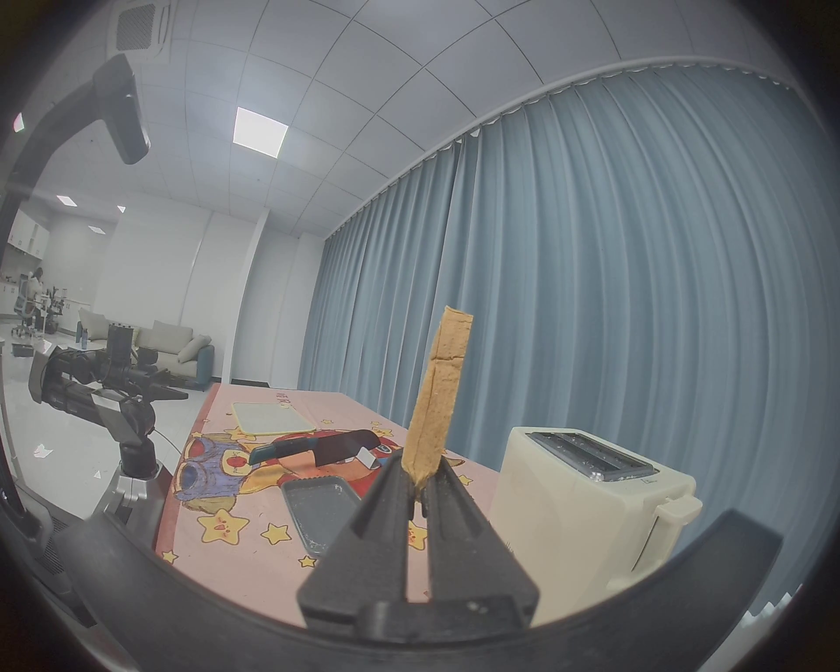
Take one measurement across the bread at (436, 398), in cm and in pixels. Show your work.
Actual span ≈ 1.4 cm
Edge pixels: (418, 394), (455, 402)
Apparent span = √((455 - 418)² + (402 - 394)²) = 38 px
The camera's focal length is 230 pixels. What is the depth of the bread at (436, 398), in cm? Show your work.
Distance = focal length × actual span / apparent span = 230 × 1.4 / 38 = 8.5 cm
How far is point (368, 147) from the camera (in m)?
1.789
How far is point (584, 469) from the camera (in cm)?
16.3
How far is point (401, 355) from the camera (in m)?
1.549
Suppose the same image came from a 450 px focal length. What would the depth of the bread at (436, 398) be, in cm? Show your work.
Distance = focal length × actual span / apparent span = 450 × 1.4 / 38 = 16.6 cm
